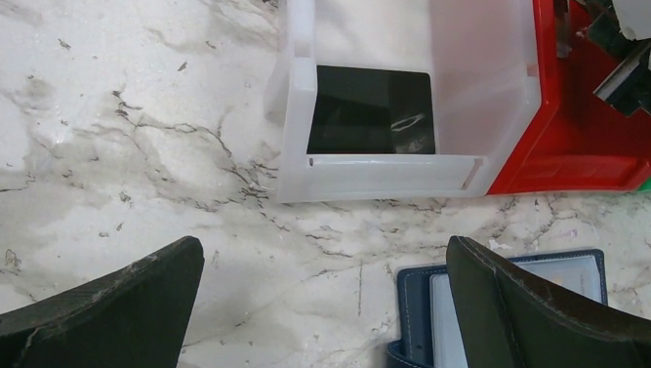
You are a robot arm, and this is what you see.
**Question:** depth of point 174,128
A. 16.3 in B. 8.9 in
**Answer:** B

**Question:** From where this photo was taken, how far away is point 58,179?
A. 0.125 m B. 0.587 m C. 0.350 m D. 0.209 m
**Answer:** D

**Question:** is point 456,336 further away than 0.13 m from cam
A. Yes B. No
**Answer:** A

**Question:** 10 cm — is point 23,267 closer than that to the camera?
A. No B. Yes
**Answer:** A

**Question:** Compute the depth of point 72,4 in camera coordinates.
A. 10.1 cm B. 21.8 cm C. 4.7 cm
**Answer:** B

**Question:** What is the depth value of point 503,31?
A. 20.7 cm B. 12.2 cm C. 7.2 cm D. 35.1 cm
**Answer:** A

